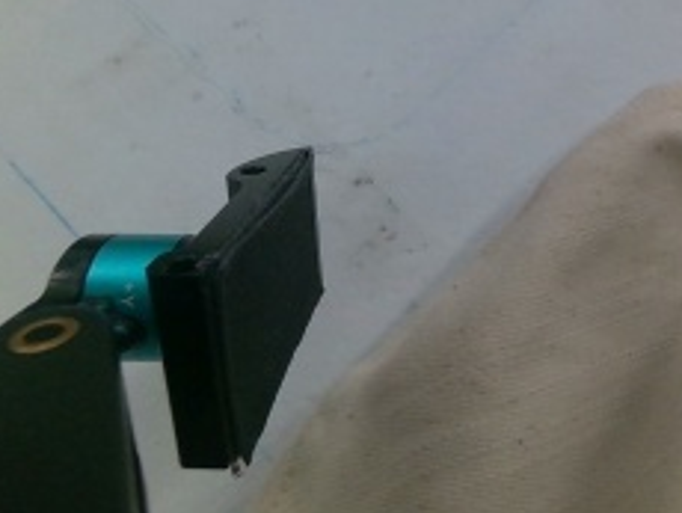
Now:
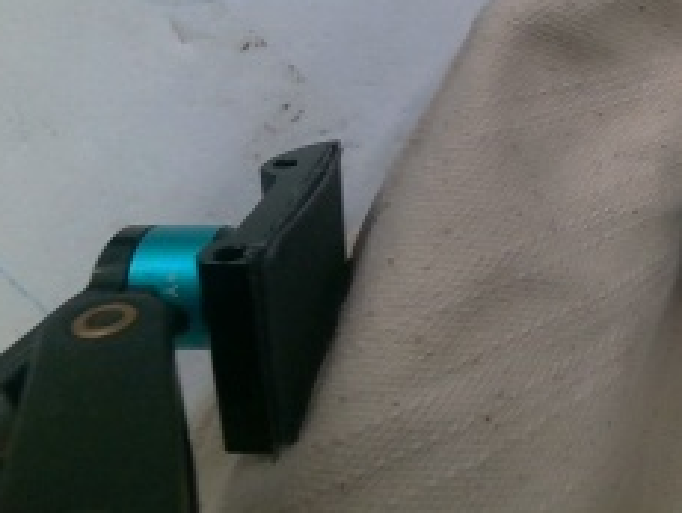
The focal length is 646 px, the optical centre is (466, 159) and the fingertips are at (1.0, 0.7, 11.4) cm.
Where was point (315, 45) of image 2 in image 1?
[409, 186]
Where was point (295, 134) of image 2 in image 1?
[388, 251]
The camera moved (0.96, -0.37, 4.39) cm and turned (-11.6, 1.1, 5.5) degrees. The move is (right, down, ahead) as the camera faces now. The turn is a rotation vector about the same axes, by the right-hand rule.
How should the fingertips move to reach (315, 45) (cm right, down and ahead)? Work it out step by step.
In image 1: (409, 186)
Lens distortion: small
With the camera's turn undone = (409, 186) rotated by (11.6, -1.1, -5.5) degrees = (392, 60)
Shift in x = 392 - 315 = 77 px
Pixels from centre = 392 - 466 = -74 px
Depth = (focal length * move right - pixels from centre * move ahead) / shift = (646 * 0.96 - (-74) * 4.39) / 77 = (620.16 - (-324.86)) / 77 = 945.02 / 77 = 12.3 cm
Right of the camera = (x - centre x) * depth / focal length = (315 - 466) * 12.3 / 646 = -2.9 cm
Down from the camera = (y - centre y) * depth / focal length = (45 - 159) * 12.3 / 646 = -2.2 cm
From the fingertips = (right, down, depth) - fingertips = (-2.9, -2.2, 12.3) - (1.0, 0.7, 11.4) = (-3.9, -2.9, 0.9) cm
Is that point where the fingertips would close? no
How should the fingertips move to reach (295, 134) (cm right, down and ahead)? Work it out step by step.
In image 1: (388, 251)
Lens distortion: small
With the camera's turn undone = (388, 251) rotated by (11.6, -1.1, -5.5) degrees = (379, 127)
Shift in x = 379 - 295 = 84 px
Pixels from centre = 379 - 466 = -87 px
Depth = (focal length * move right - pixels from centre * move ahead) / shift = (646 * 0.96 - (-87) * 4.39) / 84 = (620.16 - (-381.93)) / 84 = 1002.09 / 84 = 11.9 cm
Right of the camera = (x - centre x) * depth / focal length = (295 - 466) * 11.9 / 646 = -3.2 cm
Down from the camera = (y - centre y) * depth / focal length = (134 - 159) * 11.9 / 646 = -0.5 cm
From the fingertips = (right, down, depth) - fingertips = (-3.2, -0.5, 11.9) - (1.0, 0.7, 11.4) = (-4.2, -1.2, 0.5) cm
Is that point where the fingertips would close? maybe
